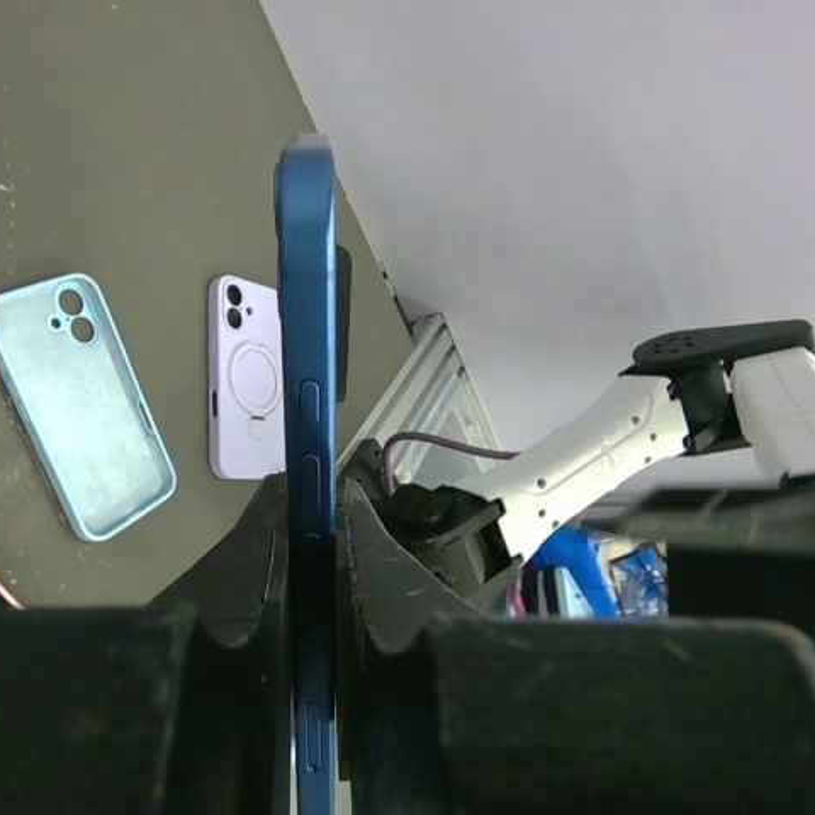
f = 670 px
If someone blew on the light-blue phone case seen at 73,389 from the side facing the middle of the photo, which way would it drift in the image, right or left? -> left
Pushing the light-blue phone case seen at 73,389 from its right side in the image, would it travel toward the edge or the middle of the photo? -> the edge
